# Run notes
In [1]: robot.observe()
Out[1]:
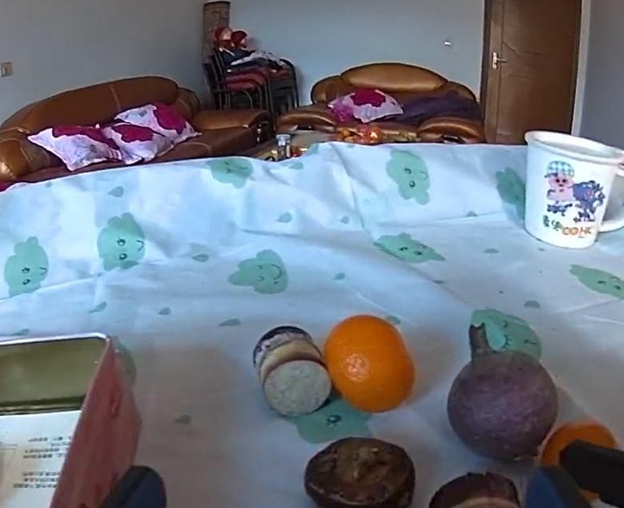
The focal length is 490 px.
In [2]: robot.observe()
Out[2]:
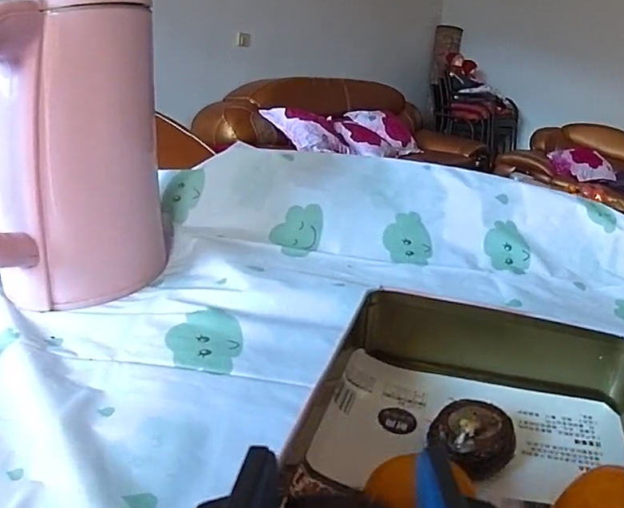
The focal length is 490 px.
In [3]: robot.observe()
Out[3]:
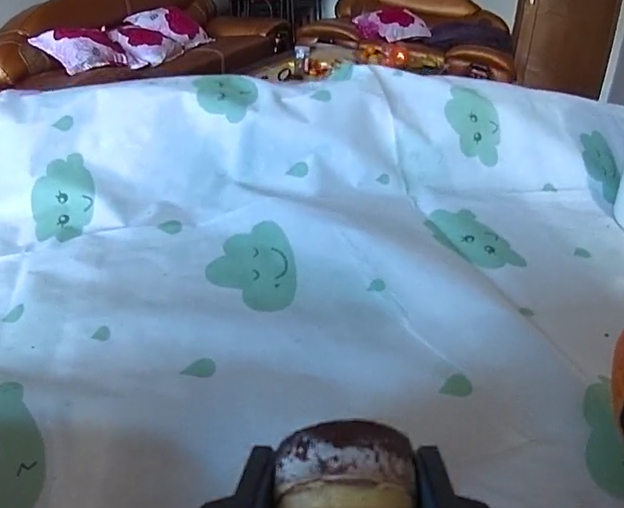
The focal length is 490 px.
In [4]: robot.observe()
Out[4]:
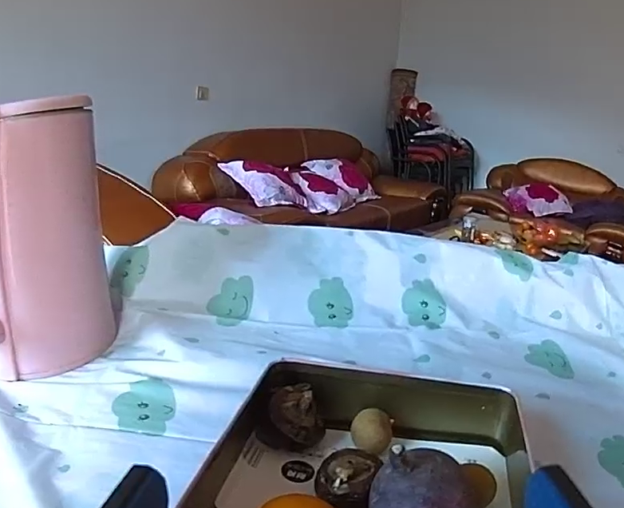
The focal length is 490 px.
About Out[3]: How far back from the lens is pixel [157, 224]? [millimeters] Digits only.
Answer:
269
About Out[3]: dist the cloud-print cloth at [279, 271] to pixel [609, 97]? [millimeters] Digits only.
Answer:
4466
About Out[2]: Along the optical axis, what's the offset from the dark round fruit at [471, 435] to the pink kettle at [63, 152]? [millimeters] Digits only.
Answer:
107
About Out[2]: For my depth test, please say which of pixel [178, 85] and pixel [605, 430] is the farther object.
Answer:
pixel [178, 85]
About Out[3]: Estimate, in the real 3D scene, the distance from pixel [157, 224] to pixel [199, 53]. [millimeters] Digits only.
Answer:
2640
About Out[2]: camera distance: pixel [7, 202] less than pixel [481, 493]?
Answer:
no
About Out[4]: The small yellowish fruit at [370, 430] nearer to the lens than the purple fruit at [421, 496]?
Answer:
no
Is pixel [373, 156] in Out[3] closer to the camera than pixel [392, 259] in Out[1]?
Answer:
yes
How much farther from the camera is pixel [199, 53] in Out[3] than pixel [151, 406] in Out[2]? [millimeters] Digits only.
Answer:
2368
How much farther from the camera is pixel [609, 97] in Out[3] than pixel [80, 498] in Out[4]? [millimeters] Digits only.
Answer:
3360
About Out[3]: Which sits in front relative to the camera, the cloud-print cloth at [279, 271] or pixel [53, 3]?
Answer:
cloud-print cloth at [279, 271]
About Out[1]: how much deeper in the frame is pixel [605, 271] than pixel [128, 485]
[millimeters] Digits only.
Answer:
280
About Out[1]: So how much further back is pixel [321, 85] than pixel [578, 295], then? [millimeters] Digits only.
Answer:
3749
